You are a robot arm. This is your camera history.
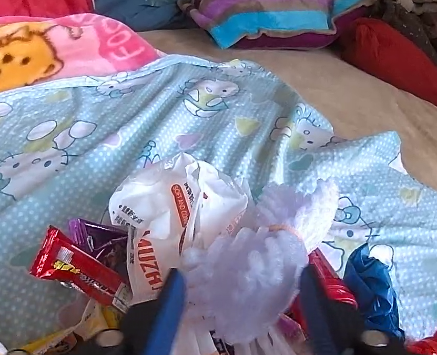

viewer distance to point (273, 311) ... 5.3 in
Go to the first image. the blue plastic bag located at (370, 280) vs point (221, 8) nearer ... the blue plastic bag located at (370, 280)
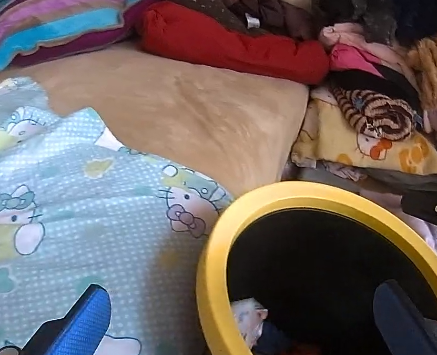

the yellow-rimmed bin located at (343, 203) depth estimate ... 13.3 in
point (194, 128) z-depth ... 19.0 in
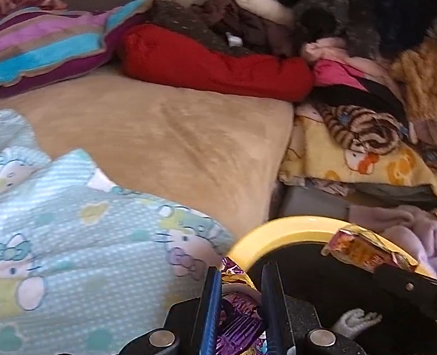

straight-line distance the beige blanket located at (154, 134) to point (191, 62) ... 12.1 in
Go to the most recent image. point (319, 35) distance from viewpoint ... 30.7 in
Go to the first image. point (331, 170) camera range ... 12.6 in
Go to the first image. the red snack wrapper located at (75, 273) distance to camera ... 6.2 in
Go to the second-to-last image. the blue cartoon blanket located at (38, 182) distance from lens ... 12.0 in
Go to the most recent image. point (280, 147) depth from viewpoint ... 30.6 in
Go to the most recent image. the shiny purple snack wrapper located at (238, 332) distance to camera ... 4.2 in
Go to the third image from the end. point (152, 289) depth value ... 5.6 in
